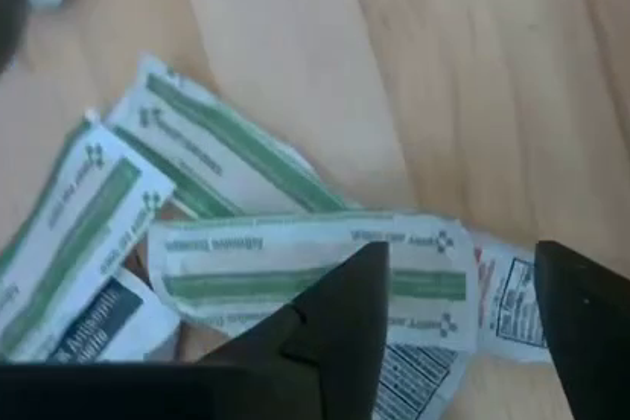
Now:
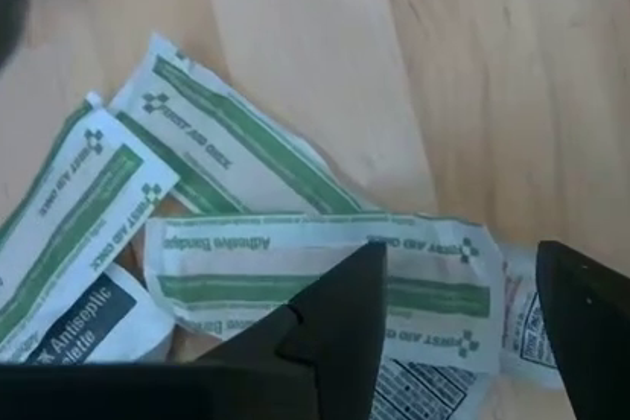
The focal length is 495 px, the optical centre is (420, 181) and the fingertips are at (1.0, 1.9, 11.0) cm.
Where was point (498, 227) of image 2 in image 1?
[470, 218]
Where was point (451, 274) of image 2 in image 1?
[430, 263]
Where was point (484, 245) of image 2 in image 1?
[458, 236]
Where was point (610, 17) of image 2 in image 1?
[566, 19]
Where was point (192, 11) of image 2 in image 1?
[180, 31]
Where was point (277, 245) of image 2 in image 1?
[270, 244]
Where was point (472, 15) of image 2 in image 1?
[439, 23]
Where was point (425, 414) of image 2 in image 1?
[412, 390]
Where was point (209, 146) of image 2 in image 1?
[202, 156]
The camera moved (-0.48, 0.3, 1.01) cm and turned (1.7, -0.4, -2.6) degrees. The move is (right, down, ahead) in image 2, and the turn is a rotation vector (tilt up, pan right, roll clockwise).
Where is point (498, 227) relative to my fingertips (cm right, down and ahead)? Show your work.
Same point in image 1: (470, 218)
Lens distortion: small
Corrected for the turn = (470, 218) rotated by (-1.7, 0.4, 2.6) degrees = (472, 235)
Disparity in x = 472 − 498 = -26 px
Pixels from centre = 472 − 420 = 52 px
Depth = (focal length × move right − pixels from centre × move ahead) / disparity = (495 × (-0.48) − 52 × 1.01) / (-26) = (-237.6 − 52.52) / (-26) = -290.12 / (-26) = 11.2 cm
Right of the camera = (x − centre x) × depth / focal length = (498 − 420) × 11.2 / 495 = 1.8 cm
Down from the camera = (y − centre y) × depth / focal length = (227 − 181) × 11.2 / 495 = 1.0 cm
Offset = (right, down, depth) − fingertips = (1.8, 1.0, 11.2) − (1.0, 1.9, 11.0) = (0.8, -0.9, 0.2) cm
Between the fingers? maybe
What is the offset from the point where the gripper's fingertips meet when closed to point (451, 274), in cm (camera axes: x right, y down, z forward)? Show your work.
Same point in image 1: (430, 263)
Lens distortion: small
Corrected for the turn = (430, 263) rotated by (-1.7, 0.4, 2.6) degrees = (429, 279)
Disparity in x = 429 − 451 = -22 px
Pixels from centre = 429 − 420 = 9 px
Depth = (focal length × move right − pixels from centre × move ahead) / disparity = (495 × (-0.48) − 9 × 1.01) / (-22) = (-237.6 − 9.09) / (-22) = -246.69 / (-22) = 11.2 cm
Right of the camera = (x − centre x) × depth / focal length = (451 − 420) × 11.2 / 495 = 0.7 cm
Down from the camera = (y − centre y) × depth / focal length = (274 − 181) × 11.2 / 495 = 2.1 cm
Offset = (right, down, depth) − fingertips = (0.7, 2.1, 11.2) − (1.0, 1.9, 11.0) = (-0.3, 0.2, 0.2) cm
Between the fingers? yes
